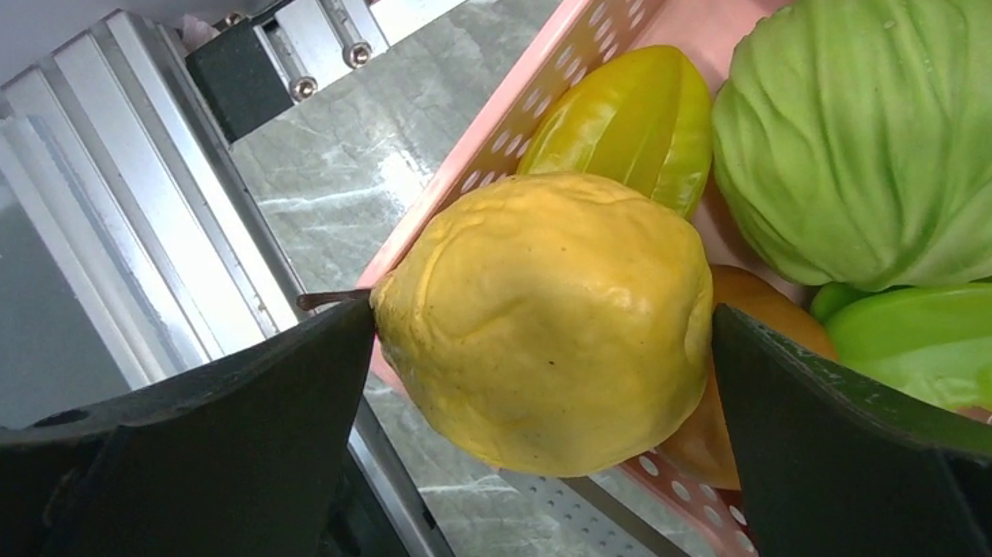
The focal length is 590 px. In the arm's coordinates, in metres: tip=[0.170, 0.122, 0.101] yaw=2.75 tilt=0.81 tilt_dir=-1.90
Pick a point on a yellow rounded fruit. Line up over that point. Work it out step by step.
Yellow rounded fruit: pixel (548, 317)
Where the gripper would land: (541, 315)
Offset right in the picture: about 0.005 m
Offset up in the picture: about 0.006 m
Picture right, in the arm's axes = (cos(yaw), sin(yaw)) = (cos(2.75), sin(2.75)) = (-0.924, 0.382)
Picture up, in the arm's axes = (-sin(yaw), cos(yaw)) = (-0.382, -0.924)
Move = offset right * picture right + offset up * picture up = 0.005 * (-0.924, 0.382) + 0.006 * (-0.382, -0.924) = (-0.007, -0.004) m
New position = tip + move = (0.170, 0.122) + (-0.007, -0.004) = (0.163, 0.118) m
Length of the move = sqrt((-0.007)^2 + (-0.004)^2) = 0.008 m
Lined up before the move (within 0.02 m)? 0.008 < 0.02, so yes
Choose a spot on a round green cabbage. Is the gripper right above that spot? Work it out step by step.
Round green cabbage: pixel (915, 121)
Where the gripper would land: (541, 315)
Offset right in the picture: about 0.086 m
Offset up in the picture: about 0.048 m
Picture right, in the arm's axes = (cos(yaw), sin(yaw)) = (cos(2.75), sin(2.75)) = (-0.924, 0.382)
Picture up, in the arm's axes = (-sin(yaw), cos(yaw)) = (-0.382, -0.924)
Move = offset right * picture right + offset up * picture up = 0.086 * (-0.924, 0.382) + 0.048 * (-0.382, -0.924) = (-0.098, -0.012) m
New position = tip + move = (0.170, 0.122) + (-0.098, -0.012) = (0.072, 0.110) m
Length of the move = sqrt((-0.098)^2 + (-0.012)^2) = 0.099 m
Lined up (within 0.02 m)? 0.099 >= 0.02, so no
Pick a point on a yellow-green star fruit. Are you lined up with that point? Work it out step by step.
Yellow-green star fruit: pixel (629, 121)
Where the gripper would land: (541, 315)
Offset right in the picture: about 0.023 m
Offset up in the picture: about 0.055 m
Picture right, in the arm's axes = (cos(yaw), sin(yaw)) = (cos(2.75), sin(2.75)) = (-0.924, 0.382)
Picture up, in the arm's axes = (-sin(yaw), cos(yaw)) = (-0.382, -0.924)
Move = offset right * picture right + offset up * picture up = 0.023 * (-0.924, 0.382) + 0.055 * (-0.382, -0.924) = (-0.042, -0.042) m
New position = tip + move = (0.170, 0.122) + (-0.042, -0.042) = (0.128, 0.080) m
Length of the move = sqrt((-0.042)^2 + (-0.042)^2) = 0.059 m
Lined up (within 0.02 m)? 0.059 >= 0.02, so no
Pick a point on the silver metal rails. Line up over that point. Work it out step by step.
Silver metal rails: pixel (128, 218)
Where the gripper would land: (541, 315)
Offset right in the picture: about -0.194 m
Offset up in the picture: about 0.019 m
Picture right, in the arm's axes = (cos(yaw), sin(yaw)) = (cos(2.75), sin(2.75)) = (-0.924, 0.382)
Picture up, in the arm's axes = (-sin(yaw), cos(yaw)) = (-0.382, -0.924)
Move = offset right * picture right + offset up * picture up = -0.194 * (-0.924, 0.382) + 0.019 * (-0.382, -0.924) = (0.172, -0.092) m
New position = tip + move = (0.170, 0.122) + (0.172, -0.092) = (0.342, 0.030) m
Length of the move = sqrt(0.172^2 + (-0.092)^2) = 0.195 m
Lined up before the move (within 0.02 m)? 0.195 >= 0.02, so no
